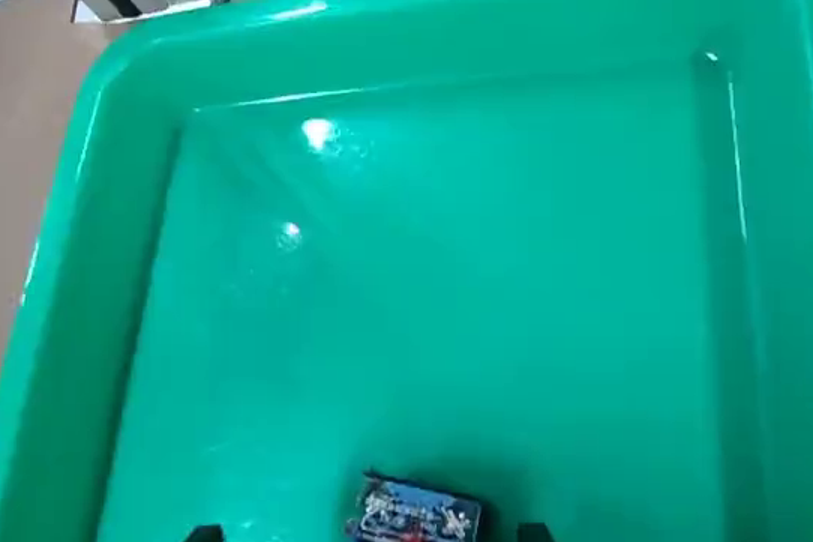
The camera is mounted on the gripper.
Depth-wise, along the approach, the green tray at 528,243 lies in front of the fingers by 0.047 m.
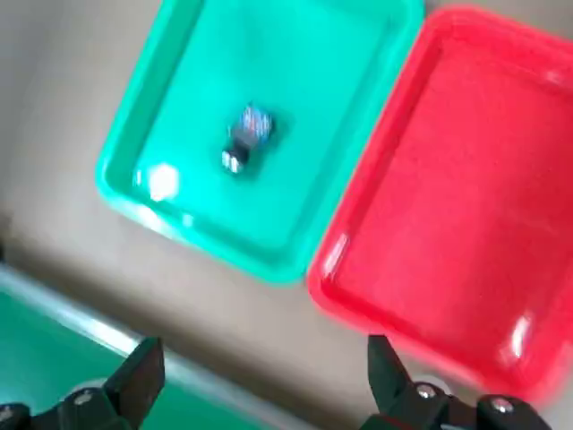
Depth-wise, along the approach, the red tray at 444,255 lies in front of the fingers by 0.210 m.
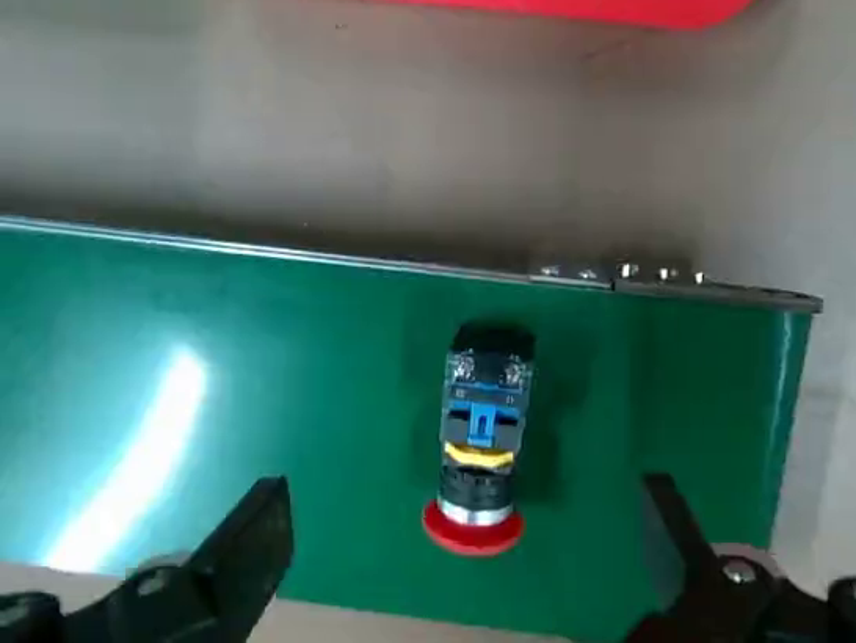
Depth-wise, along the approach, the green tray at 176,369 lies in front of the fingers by 0.095 m.
